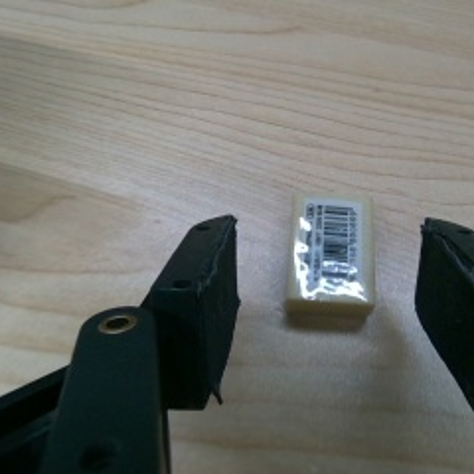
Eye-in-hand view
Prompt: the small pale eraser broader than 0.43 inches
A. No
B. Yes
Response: B

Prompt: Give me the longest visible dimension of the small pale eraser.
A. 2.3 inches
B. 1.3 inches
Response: B

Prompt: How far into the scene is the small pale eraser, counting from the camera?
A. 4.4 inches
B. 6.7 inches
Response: A

